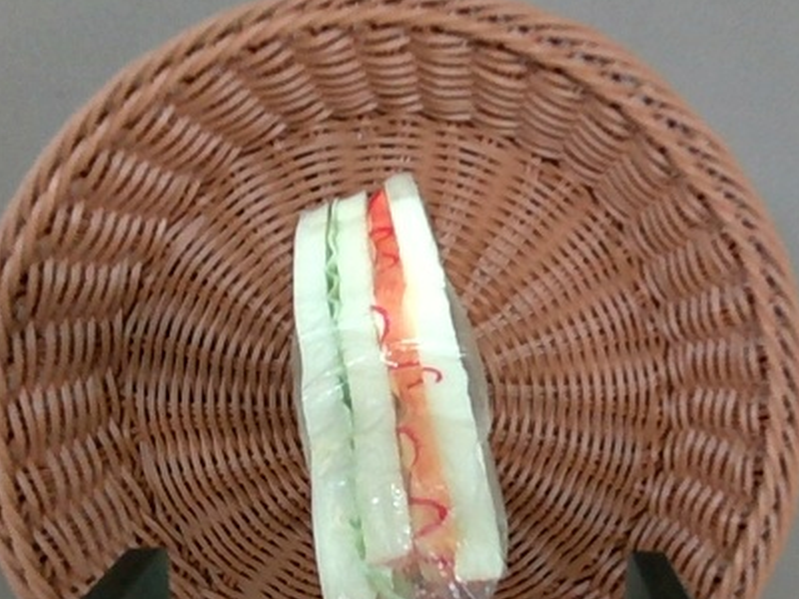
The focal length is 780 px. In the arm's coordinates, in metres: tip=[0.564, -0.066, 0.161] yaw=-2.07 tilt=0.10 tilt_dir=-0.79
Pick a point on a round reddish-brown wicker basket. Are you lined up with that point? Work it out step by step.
Round reddish-brown wicker basket: at (78, 268)
Where the gripper would land: (409, 507)
Gap right in the picture ≈ -0.121 m
Gap up in the picture ≈ 0.064 m
Picture right, in the arm's axes = (cos(yaw), sin(yaw)) = (cos(-2.07), sin(-2.07)) = (-0.479, -0.878)
Picture up, in the arm's axes = (-sin(yaw), cos(yaw)) = (0.878, -0.479)
Move = gap right · picture right + gap up · picture up = -0.121 · (-0.479, -0.878) + 0.064 · (0.878, -0.479) = (0.114, 0.076) m
Goal = tip + move = (0.564, -0.066) + (0.114, 0.076) = (0.678, 0.010) m
Distance to move = √(0.114² + 0.076²) = 0.137 m
Lined up (within 0.02 m)? 0.137 ≥ 0.02, so no
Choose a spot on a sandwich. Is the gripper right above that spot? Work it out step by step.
Sandwich: at (386, 406)
Where the gripper would land: (409, 507)
Gap right in the picture ≈ -0.006 m
Gap up in the picture ≈ 0.025 m
Picture right, in the arm's axes = (cos(yaw), sin(yaw)) = (cos(-2.07), sin(-2.07)) = (-0.479, -0.878)
Picture up, in the arm's axes = (-sin(yaw), cos(yaw)) = (0.878, -0.479)
Move = gap right · picture right + gap up · picture up = -0.006 · (-0.479, -0.878) + 0.025 · (0.878, -0.479) = (0.025, -0.007) m
Goal = tip + move = (0.564, -0.066) + (0.025, -0.007) = (0.589, -0.073) m
Distance to move = √(0.025² + (-0.007)²) = 0.026 m
Lined up (within 0.02 m)? 0.026 ≥ 0.02, so no
